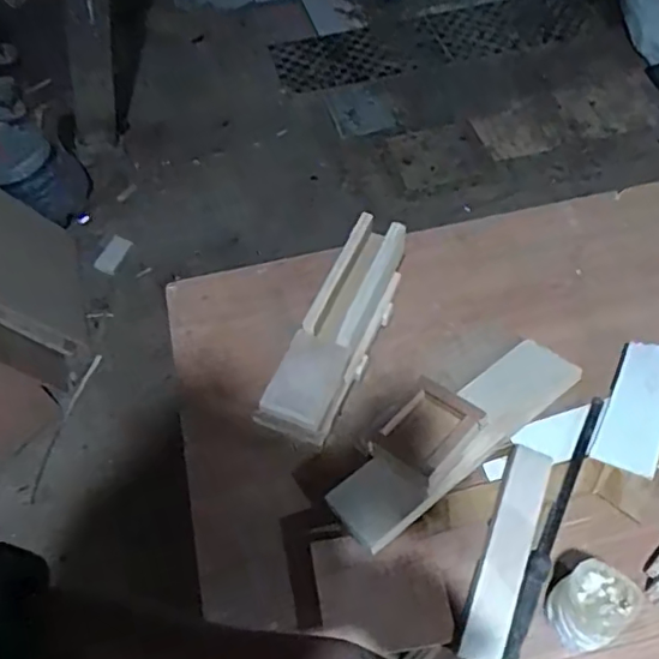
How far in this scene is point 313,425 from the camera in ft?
2.424

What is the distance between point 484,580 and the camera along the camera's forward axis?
2.180 feet

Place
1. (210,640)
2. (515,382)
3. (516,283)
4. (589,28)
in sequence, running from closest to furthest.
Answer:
(210,640) → (515,382) → (516,283) → (589,28)

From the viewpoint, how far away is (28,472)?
1631mm

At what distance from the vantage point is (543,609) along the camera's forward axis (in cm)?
66.6

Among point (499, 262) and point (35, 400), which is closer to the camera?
point (499, 262)

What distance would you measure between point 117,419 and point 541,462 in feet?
4.027

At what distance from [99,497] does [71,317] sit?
0.577 meters

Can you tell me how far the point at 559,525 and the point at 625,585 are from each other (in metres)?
0.104

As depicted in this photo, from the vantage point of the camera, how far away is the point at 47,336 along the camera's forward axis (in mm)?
1740

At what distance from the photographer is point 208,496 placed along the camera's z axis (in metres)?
0.753

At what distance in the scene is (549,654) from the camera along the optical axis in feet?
2.130

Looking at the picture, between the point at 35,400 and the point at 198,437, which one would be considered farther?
the point at 35,400

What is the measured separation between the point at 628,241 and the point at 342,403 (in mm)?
473

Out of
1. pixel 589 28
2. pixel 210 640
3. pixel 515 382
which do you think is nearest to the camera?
pixel 210 640

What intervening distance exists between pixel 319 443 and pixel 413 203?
1.427m

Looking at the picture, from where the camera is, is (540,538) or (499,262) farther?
(499,262)

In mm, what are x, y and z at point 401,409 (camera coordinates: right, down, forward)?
(81, 90, 748)

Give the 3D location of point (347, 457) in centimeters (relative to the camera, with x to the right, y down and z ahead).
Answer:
(2.0, 14.4, 75.1)

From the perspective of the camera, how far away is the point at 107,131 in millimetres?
2285

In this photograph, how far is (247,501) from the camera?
0.754 meters

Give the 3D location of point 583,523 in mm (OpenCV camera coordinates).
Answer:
(271, 207, 708)

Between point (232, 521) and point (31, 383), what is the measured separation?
111.9 centimetres
